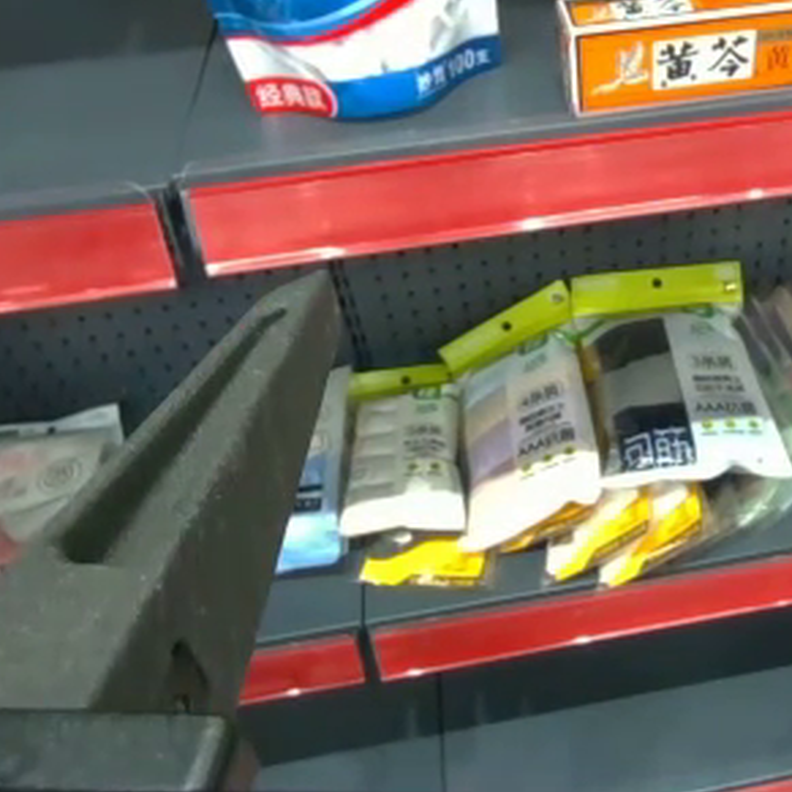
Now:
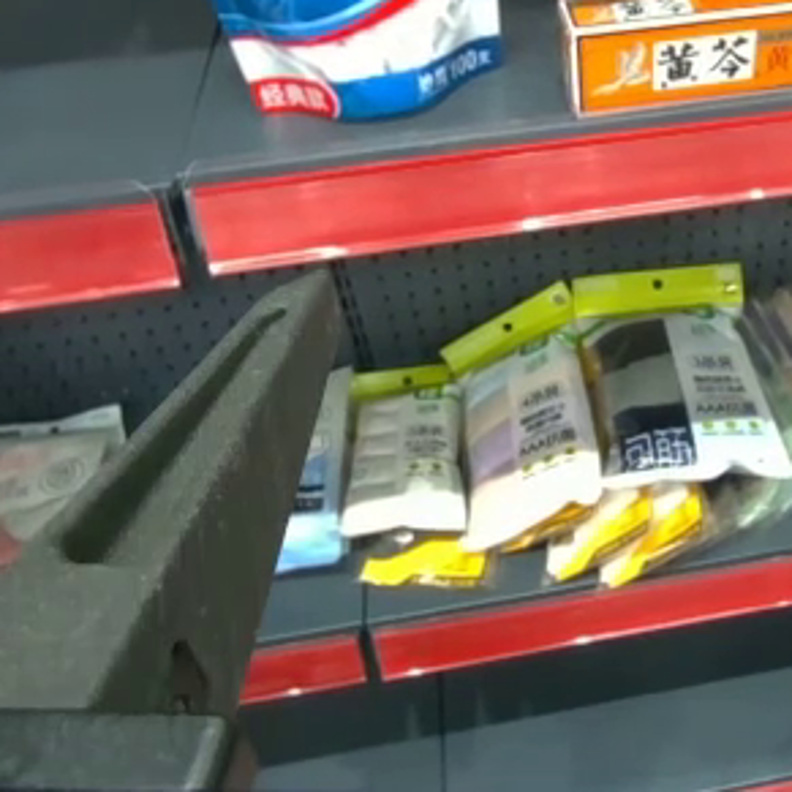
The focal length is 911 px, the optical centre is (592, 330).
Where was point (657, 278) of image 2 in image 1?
[656, 277]
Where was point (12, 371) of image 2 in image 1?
[9, 371]
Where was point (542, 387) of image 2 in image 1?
[541, 387]
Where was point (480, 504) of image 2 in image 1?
[479, 504]
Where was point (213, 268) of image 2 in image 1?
[211, 268]
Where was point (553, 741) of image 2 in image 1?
[553, 740]
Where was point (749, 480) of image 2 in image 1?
[749, 479]
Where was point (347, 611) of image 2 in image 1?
[345, 611]
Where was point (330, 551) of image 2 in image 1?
[329, 551]
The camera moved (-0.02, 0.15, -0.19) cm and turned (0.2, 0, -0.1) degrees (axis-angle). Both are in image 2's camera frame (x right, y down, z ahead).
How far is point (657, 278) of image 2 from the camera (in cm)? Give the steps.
Same point in image 1: (656, 277)
Lens distortion: small
Corrected for the turn = (656, 277) rotated by (-0.2, 0, 0.1) degrees = (656, 280)
Parallax in y = 280 − 278 = 2 px, too small to triangulate
Depth ≈ 84.2 cm
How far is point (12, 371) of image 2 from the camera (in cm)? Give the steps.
Same point in image 1: (9, 371)
Lens distortion: small
Corrected for the turn = (9, 371) rotated by (-0.2, 0, 0.1) degrees = (9, 373)
Parallax in x = 9 − 12 = -3 px, too small to triangulate
Depth ≈ 82.8 cm
